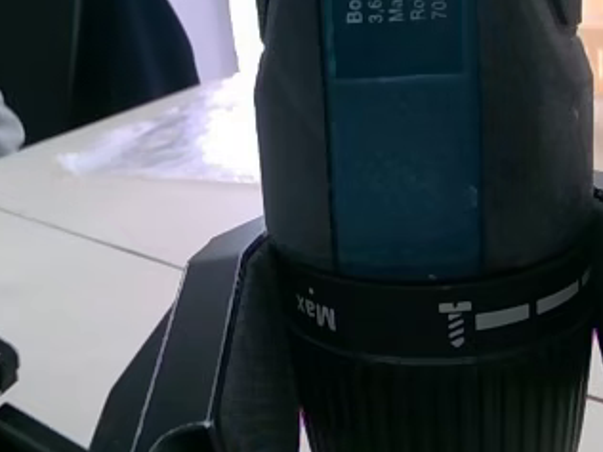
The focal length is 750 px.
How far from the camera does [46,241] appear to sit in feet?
1.546

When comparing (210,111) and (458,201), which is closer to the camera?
(458,201)

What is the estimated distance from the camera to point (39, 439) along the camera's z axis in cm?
15.5

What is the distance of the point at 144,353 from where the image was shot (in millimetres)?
72

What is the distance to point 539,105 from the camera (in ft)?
0.228

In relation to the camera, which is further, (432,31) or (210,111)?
(210,111)

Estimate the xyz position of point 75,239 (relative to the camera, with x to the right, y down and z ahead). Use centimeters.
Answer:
(-13.9, 0.8, 47.2)

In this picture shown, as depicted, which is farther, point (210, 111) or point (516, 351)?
point (210, 111)

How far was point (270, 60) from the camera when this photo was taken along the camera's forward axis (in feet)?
0.244

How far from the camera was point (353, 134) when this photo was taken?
7.1 centimetres

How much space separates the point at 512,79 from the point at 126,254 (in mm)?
400

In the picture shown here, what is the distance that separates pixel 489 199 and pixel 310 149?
0.018m

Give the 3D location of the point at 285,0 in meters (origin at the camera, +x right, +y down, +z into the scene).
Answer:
(-0.002, -0.021, 0.070)

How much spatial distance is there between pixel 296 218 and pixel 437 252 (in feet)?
0.050

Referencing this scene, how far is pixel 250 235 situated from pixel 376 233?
0.062 feet

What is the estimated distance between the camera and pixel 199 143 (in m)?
0.624

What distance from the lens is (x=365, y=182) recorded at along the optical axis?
0.239 ft

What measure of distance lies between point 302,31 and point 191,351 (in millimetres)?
32

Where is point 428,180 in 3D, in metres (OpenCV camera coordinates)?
(0.012, -0.004, 0.071)

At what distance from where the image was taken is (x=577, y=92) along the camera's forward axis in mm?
72

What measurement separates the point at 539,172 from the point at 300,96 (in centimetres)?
2.5
